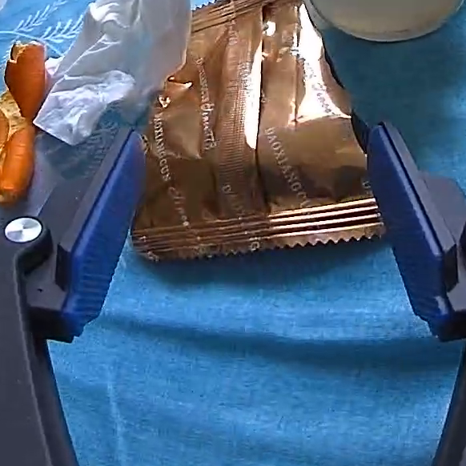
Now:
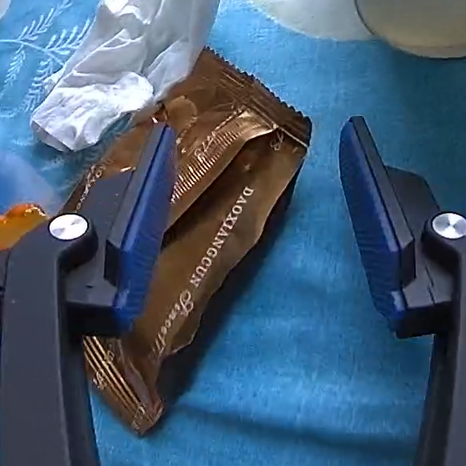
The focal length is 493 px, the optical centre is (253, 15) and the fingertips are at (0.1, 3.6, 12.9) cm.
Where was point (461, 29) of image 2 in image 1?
[393, 18]
